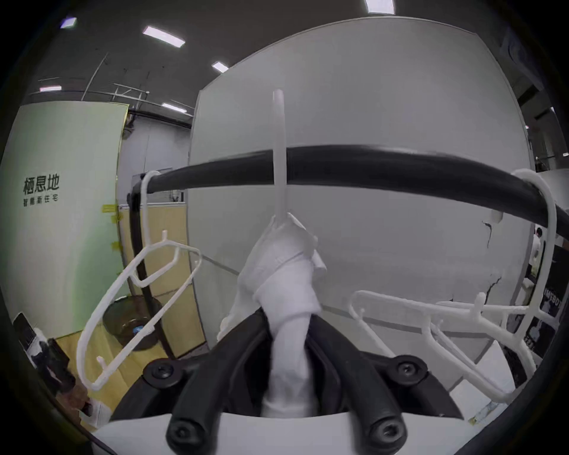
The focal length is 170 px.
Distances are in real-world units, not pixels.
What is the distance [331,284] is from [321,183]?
0.322m

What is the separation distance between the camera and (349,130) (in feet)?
0.947

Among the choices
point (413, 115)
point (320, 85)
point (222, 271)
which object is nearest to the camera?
point (413, 115)

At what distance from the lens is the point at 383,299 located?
0.287 metres

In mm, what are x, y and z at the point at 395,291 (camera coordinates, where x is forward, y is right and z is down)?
(272, 219, 124)

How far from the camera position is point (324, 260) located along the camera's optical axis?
1.166ft

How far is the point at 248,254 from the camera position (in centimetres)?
48.6

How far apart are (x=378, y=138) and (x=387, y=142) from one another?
0.066 feet

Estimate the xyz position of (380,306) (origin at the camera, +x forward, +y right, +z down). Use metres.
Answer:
(0.290, 0.199, 0.162)

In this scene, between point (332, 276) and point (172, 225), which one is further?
point (172, 225)

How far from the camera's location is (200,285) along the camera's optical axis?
71.6 centimetres

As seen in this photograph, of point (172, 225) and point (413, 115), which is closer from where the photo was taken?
point (413, 115)

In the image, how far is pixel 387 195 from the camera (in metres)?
0.270

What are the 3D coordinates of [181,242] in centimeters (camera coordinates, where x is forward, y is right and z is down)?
(115.2, -79.7, 11.4)

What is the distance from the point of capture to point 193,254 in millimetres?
708

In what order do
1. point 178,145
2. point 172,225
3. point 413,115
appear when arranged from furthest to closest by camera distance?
1. point 178,145
2. point 172,225
3. point 413,115

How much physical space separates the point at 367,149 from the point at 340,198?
0.270 m

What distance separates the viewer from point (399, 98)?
21.5cm

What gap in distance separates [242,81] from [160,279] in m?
1.285

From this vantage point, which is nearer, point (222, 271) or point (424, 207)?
point (424, 207)

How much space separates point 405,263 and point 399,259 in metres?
0.014

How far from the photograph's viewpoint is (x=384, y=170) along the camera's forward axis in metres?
0.060

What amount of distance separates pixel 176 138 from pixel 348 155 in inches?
236.87
